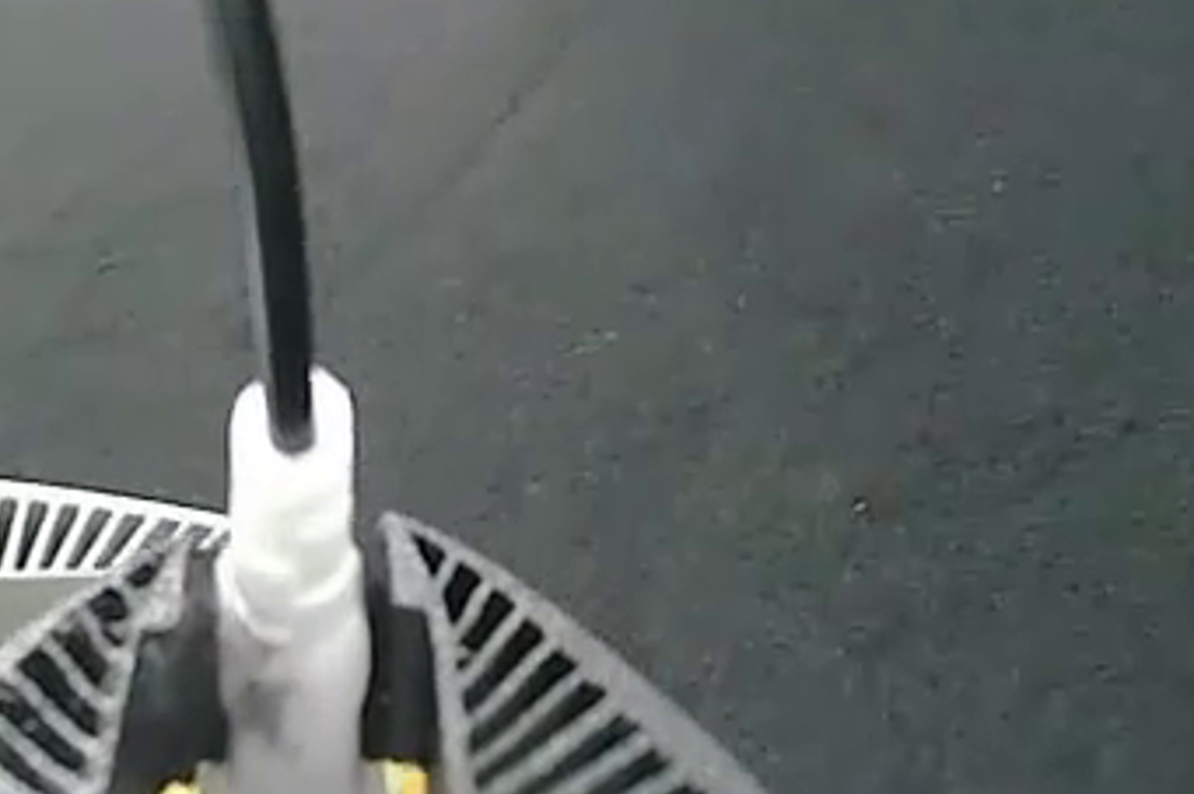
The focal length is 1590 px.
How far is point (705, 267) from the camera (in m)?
0.326
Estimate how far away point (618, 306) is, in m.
0.328
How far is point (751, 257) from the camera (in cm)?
32.4
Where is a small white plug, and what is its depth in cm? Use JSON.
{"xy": [281, 722], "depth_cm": 12.1}
